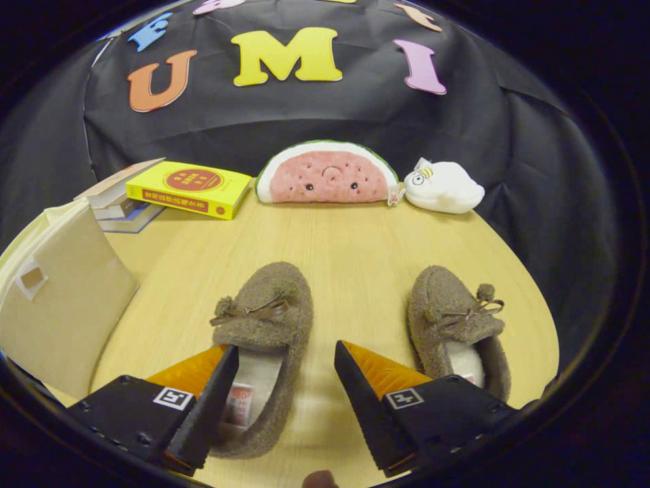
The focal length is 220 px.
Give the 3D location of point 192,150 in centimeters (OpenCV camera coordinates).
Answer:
(-46.6, -39.7, 61.4)

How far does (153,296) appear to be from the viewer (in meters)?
0.220

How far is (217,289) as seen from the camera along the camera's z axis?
0.246 metres

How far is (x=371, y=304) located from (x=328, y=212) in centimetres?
24.3

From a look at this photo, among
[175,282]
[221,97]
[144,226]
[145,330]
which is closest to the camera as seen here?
[145,330]

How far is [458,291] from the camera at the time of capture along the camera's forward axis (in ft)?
0.661

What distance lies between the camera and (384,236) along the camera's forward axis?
1.203 ft

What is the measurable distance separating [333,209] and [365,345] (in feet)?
1.023

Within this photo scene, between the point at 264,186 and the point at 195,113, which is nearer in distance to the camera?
the point at 264,186

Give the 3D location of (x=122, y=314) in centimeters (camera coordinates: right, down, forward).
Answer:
(-27.1, 11.3, 18.2)

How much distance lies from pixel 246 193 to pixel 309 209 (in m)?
0.181

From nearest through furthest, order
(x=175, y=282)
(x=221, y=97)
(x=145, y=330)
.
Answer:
(x=145, y=330) < (x=175, y=282) < (x=221, y=97)

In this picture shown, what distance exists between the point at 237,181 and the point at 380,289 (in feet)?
1.358

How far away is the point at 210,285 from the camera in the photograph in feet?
0.822

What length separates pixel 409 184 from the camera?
473 mm

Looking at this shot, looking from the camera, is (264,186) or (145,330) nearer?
(145,330)

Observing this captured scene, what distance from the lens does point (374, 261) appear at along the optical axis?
0.309m

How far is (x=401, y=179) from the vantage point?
0.761m

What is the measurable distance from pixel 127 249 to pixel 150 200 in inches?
5.02

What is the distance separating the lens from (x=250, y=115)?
1.875 feet

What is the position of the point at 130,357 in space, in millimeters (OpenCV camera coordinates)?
(-218, 154, 136)

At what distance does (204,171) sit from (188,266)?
1.043ft

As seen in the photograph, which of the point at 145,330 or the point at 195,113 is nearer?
the point at 145,330
